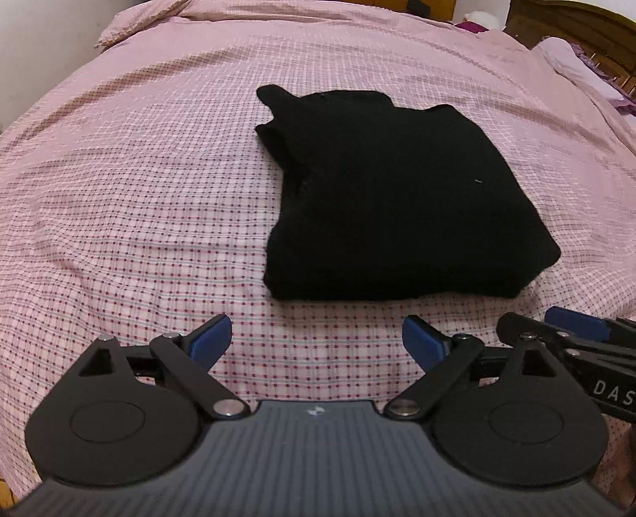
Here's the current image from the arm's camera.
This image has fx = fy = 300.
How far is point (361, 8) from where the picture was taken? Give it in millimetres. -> 847
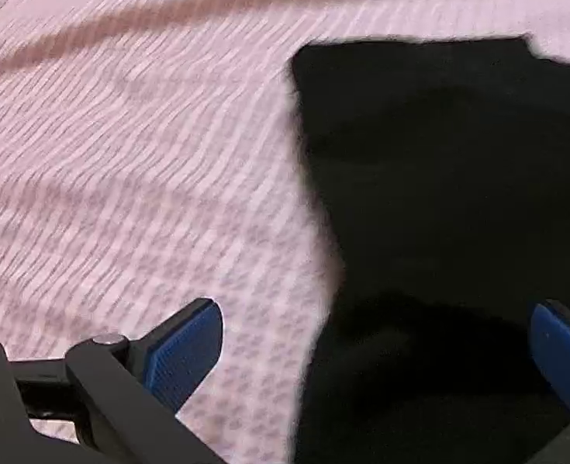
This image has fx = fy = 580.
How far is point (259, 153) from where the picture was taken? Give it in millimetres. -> 270
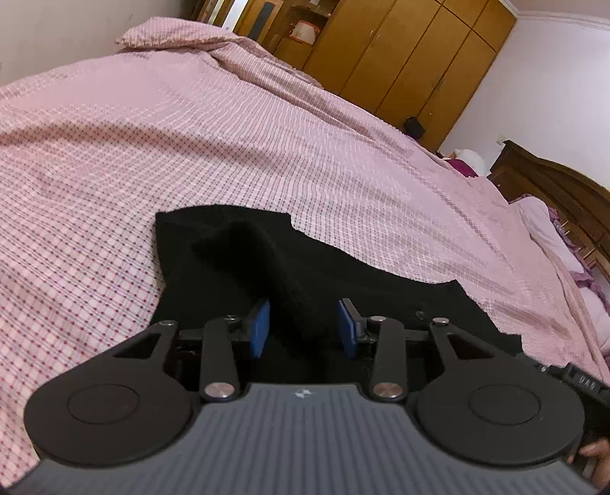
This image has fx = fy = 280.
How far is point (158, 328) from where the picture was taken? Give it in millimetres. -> 87
